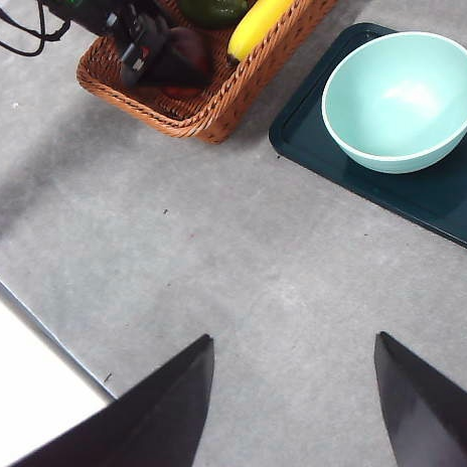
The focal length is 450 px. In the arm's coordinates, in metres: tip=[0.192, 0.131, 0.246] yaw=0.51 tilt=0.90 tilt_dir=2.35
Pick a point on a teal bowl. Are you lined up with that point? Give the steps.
Teal bowl: at (401, 100)
Going straight down, the gripper lands at: (392, 429)
Error right in the picture ≈ 0.036 m
Error up in the picture ≈ 0.265 m
Picture right, in the arm's axes = (cos(yaw), sin(yaw)) = (cos(0.51), sin(0.51)) = (0.873, 0.488)
Picture up, in the arm's axes = (-sin(yaw), cos(yaw)) = (-0.488, 0.873)
Move = error right * picture right + error up * picture up = 0.036 * (0.873, 0.488) + 0.265 * (-0.488, 0.873) = (-0.098, 0.249) m
Target = tip + move = (0.192, 0.131) + (-0.098, 0.249) = (0.094, 0.380) m
Distance to move = sqrt((-0.098)^2 + 0.249^2) = 0.268 m
Lined up (within 0.02 m)? 0.268 >= 0.02, so no
